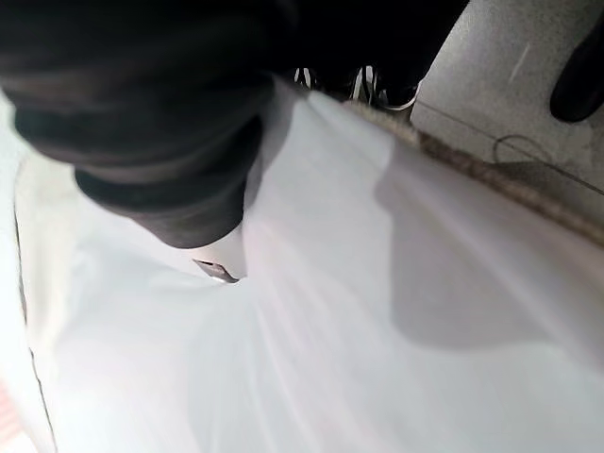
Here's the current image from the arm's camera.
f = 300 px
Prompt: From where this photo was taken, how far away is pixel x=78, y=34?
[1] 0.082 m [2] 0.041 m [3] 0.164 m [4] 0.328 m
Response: 1

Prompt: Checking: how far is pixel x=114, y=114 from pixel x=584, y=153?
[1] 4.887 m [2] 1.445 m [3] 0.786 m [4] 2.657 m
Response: 3

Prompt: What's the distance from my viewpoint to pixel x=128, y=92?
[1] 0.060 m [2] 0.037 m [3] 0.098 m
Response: 3

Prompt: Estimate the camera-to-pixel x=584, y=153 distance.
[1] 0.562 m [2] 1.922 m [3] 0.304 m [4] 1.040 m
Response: 1

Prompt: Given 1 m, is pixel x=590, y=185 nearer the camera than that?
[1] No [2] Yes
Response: 2

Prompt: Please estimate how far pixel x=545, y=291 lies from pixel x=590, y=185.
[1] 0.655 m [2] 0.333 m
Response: 1

